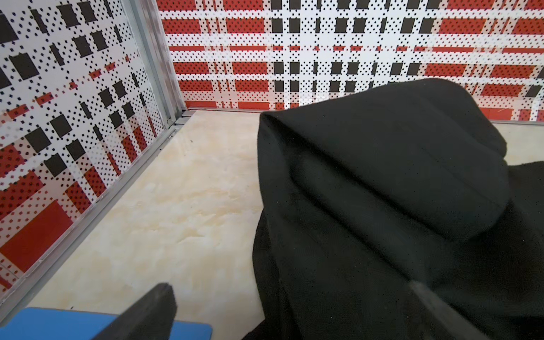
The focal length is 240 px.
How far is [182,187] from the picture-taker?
31.2 cm

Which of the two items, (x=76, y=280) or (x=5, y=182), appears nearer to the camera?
(x=76, y=280)

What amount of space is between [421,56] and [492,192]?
339 mm

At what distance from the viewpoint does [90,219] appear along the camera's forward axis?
33.8 cm

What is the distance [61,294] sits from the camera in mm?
220

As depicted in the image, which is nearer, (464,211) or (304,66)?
(464,211)

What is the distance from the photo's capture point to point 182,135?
1.333 ft

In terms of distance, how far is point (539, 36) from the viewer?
0.35 metres

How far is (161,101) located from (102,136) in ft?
0.45

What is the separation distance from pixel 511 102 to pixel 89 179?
734 millimetres

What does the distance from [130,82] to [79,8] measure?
11.3 cm

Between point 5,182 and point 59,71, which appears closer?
point 5,182

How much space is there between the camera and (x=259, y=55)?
1.447 ft

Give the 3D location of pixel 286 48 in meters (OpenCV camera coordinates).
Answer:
(0.028, -0.208, 0.428)

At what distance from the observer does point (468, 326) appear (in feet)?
0.22

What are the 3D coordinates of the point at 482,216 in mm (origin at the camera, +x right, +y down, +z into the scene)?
(144, 29, 154)

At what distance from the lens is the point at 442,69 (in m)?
0.41

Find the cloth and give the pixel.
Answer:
[402, 208]
